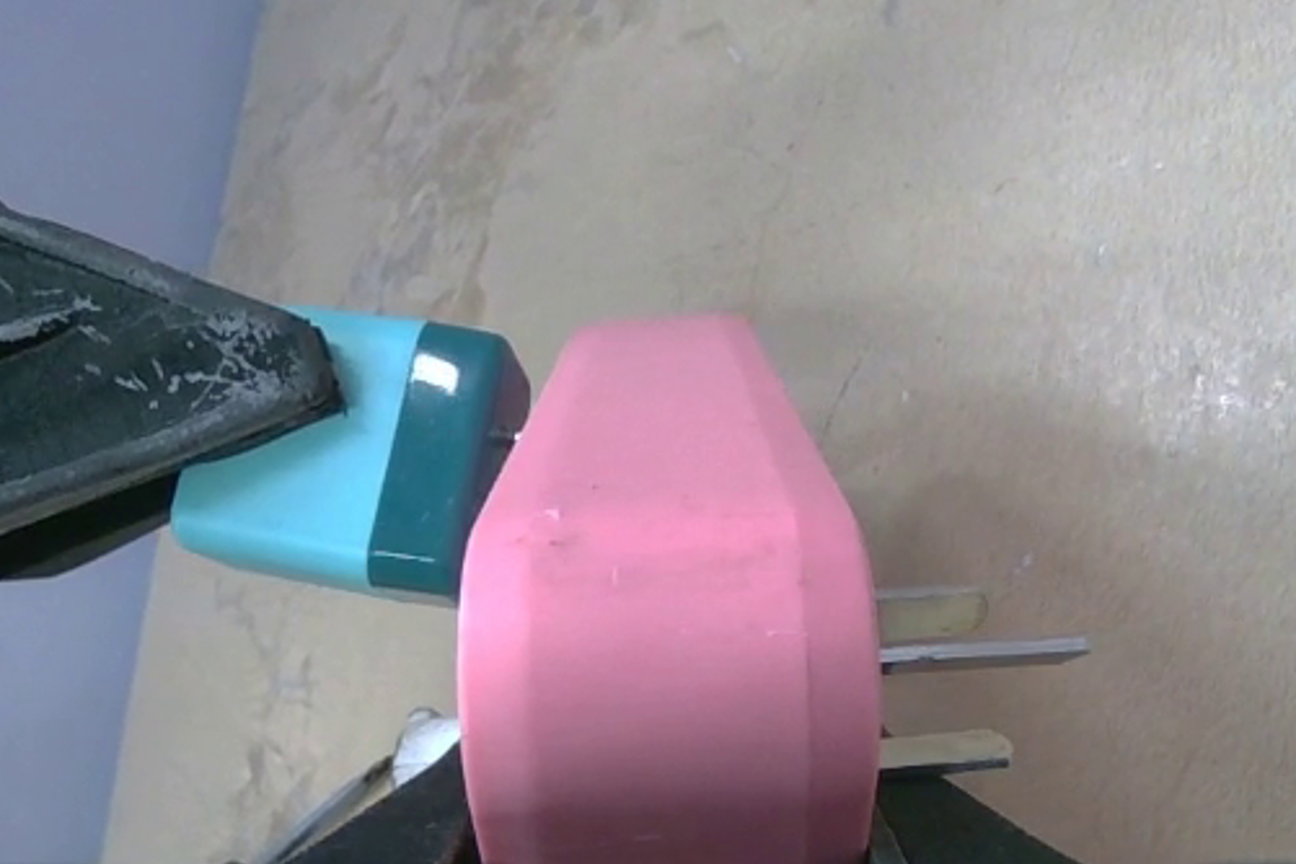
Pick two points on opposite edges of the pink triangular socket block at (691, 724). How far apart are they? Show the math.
Real size ≈ 3.0 cm
Edge pixels: (464, 724), (878, 724)
Apparent size = 878 − 464 = 414 px
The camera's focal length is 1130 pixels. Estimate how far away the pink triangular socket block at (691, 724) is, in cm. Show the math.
Depth = focal length × real size / apparent size = 1130 × 3.0 / 414 = 8.2 cm
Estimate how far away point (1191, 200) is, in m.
0.192
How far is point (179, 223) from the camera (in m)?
0.624
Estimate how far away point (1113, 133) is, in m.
0.206
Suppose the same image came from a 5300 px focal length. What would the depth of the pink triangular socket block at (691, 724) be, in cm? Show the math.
Depth = focal length × real size / apparent size = 5300 × 3.0 / 414 = 38.4 cm
